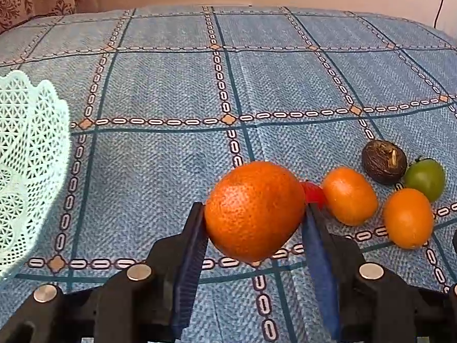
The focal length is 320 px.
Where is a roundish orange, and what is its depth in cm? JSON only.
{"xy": [254, 210], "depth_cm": 10.3}
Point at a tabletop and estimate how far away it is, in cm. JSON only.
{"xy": [163, 82], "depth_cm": 31.0}
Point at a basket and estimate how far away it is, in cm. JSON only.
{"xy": [12, 124], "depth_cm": 21.5}
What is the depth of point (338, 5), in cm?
121.3
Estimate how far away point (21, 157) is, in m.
0.210
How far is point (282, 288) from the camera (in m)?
0.175
